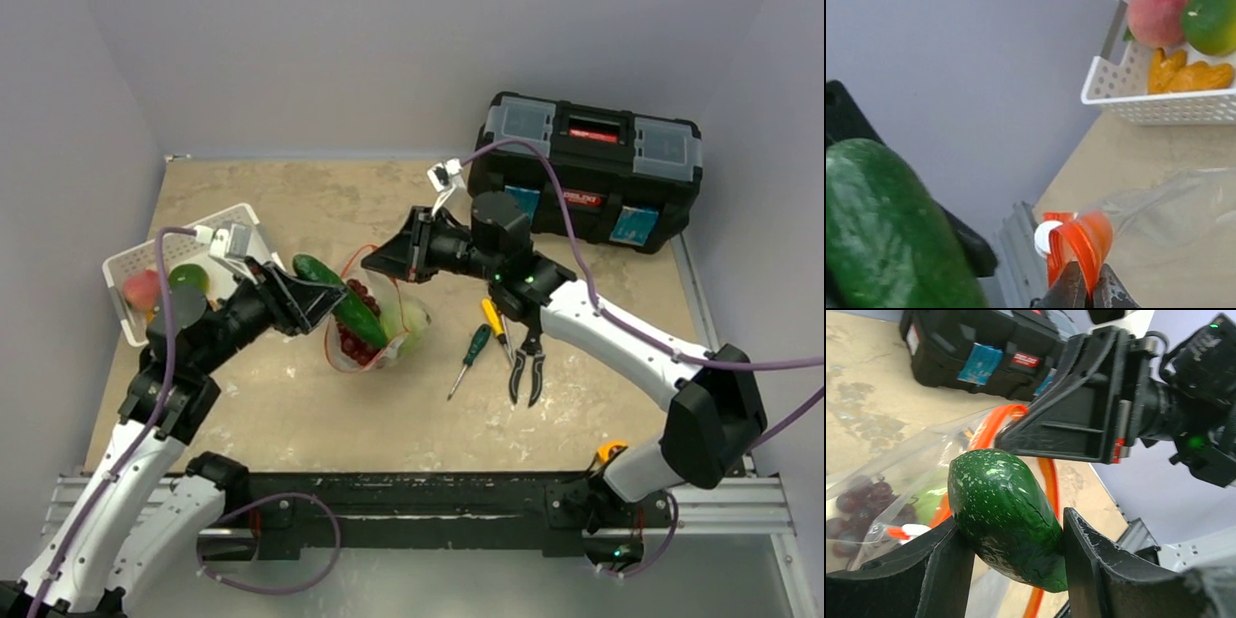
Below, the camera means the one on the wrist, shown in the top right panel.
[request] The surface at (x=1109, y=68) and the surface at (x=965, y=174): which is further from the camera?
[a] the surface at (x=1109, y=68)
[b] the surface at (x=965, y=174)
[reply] [b]
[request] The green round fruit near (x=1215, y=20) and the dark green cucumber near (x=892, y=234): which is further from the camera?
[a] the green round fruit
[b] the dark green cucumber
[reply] [a]
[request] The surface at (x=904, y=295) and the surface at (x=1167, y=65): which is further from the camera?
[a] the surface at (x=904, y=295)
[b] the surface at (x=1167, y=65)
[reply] [b]
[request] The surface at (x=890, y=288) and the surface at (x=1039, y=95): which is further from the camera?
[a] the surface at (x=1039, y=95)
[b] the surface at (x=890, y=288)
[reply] [a]
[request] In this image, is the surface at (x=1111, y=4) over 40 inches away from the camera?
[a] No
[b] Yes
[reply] [a]
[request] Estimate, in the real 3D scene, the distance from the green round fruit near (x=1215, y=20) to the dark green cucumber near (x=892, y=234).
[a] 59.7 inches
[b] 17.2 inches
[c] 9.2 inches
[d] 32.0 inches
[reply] [b]
